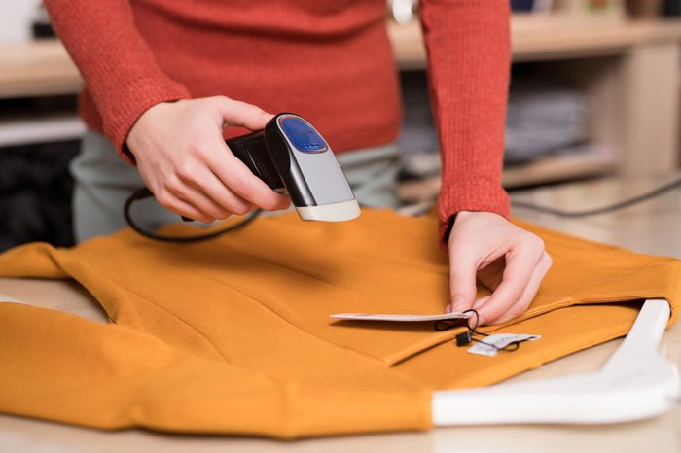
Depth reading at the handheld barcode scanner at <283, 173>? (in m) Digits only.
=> 1.05
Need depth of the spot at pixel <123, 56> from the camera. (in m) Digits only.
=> 1.20
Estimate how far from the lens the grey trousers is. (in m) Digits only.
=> 1.45
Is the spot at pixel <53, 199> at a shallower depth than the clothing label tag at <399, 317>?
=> No.
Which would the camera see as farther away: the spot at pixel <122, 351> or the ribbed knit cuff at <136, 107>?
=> ribbed knit cuff at <136, 107>
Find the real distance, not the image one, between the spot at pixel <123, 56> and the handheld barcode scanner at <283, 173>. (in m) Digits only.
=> 0.24
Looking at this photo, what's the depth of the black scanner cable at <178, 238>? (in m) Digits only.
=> 1.31
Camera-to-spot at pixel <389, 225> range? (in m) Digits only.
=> 1.33
